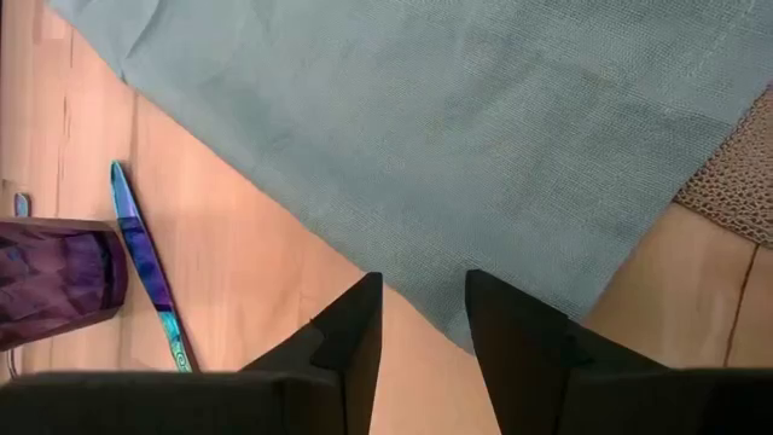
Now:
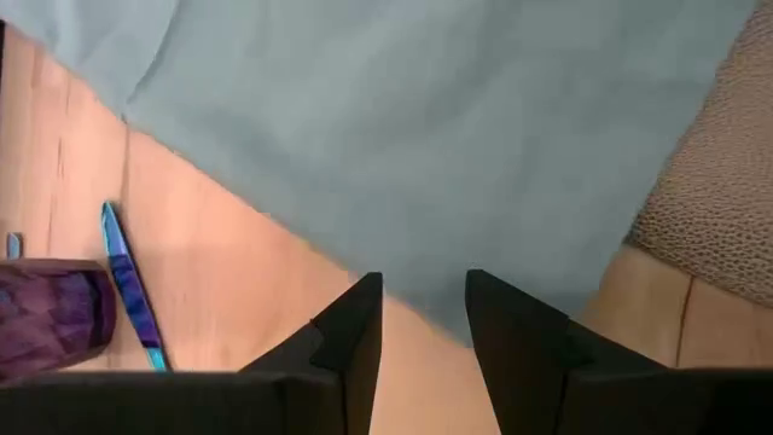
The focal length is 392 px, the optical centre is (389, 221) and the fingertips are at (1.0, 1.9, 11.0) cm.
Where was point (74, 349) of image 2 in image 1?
[85, 311]
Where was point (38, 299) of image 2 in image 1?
[47, 258]
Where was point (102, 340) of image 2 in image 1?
[113, 302]
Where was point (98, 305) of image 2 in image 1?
[109, 267]
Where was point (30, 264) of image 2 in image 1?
[39, 223]
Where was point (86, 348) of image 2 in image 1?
[98, 310]
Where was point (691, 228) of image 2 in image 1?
[761, 193]
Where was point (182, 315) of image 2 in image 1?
[196, 280]
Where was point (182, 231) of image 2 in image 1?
[192, 197]
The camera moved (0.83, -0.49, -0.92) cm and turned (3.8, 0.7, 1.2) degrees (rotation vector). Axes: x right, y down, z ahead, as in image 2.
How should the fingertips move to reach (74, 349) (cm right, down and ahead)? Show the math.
Match in image 1: (85, 311)
Lens distortion: small
Corrected for the turn = (85, 311) rotated by (-3.8, -0.7, -1.2) degrees = (74, 346)
Disparity in y = 346 - 349 = -3 px, too small to triangulate
Depth ≈ 22.3 cm
Right of the camera ≈ -18.2 cm
Down from the camera ≈ 7.4 cm
From the fingertips = (right, down, depth) - fingertips = (-18.2, 7.4, 22.3) - (1.0, 1.9, 11.0) = (-19.2, 5.5, 11.3) cm
Between the fingers? no
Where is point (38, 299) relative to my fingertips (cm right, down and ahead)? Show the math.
Match in image 1: (47, 258)
Lens distortion: small
Corrected for the turn = (47, 258) rotated by (-3.8, -0.7, -1.2) degrees = (36, 292)
Disparity in y = 292 - 299 = -7 px, too small to triangulate
Depth ≈ 21.0 cm
Right of the camera ≈ -19.1 cm
Down from the camera ≈ 4.2 cm
From the fingertips = (right, down, depth) - fingertips = (-19.1, 4.2, 21.0) - (1.0, 1.9, 11.0) = (-20.1, 2.3, 10.0) cm
Between the fingers? no
